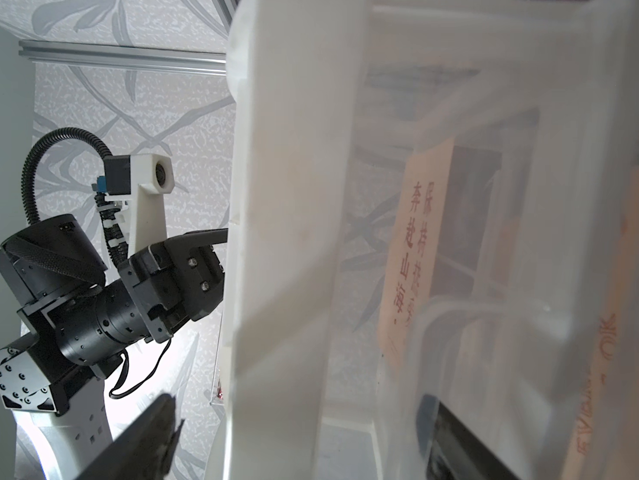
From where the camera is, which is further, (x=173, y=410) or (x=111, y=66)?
(x=111, y=66)

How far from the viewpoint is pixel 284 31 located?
62 mm

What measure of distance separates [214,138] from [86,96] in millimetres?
326

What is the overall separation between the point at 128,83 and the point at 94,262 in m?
0.578

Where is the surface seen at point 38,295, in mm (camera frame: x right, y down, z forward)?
(-242, 44, 228)

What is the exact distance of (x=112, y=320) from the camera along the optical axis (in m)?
0.231

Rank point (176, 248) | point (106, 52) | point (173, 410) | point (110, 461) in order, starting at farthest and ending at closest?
point (106, 52), point (176, 248), point (173, 410), point (110, 461)

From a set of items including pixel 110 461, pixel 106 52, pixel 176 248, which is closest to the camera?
pixel 110 461

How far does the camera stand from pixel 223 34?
1.773 ft

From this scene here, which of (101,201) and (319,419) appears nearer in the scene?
(319,419)

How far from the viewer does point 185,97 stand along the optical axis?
25.16 inches

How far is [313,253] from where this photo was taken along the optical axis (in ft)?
0.226

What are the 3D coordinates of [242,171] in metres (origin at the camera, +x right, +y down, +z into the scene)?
(-0.019, -0.015, 0.067)

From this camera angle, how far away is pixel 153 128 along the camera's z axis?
64.5 centimetres

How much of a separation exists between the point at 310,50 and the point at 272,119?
0.051ft

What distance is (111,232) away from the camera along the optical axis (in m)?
0.241

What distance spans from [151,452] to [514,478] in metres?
0.087

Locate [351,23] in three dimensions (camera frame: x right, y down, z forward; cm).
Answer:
(0.7, -4.3, 6.3)

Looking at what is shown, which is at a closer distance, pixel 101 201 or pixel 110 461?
pixel 110 461

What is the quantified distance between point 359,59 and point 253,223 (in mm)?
41

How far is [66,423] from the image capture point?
252mm

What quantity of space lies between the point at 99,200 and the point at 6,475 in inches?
37.22

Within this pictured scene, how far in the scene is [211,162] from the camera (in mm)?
651
